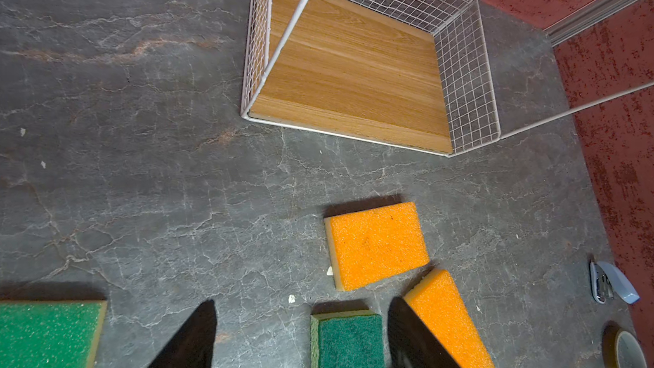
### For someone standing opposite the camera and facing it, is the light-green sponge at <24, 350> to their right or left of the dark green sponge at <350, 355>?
Right

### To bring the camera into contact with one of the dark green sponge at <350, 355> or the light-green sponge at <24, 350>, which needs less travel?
The light-green sponge

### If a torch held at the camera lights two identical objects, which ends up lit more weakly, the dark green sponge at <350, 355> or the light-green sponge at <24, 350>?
The dark green sponge

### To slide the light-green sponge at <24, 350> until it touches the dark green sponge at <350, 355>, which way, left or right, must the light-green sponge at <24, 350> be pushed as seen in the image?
Right

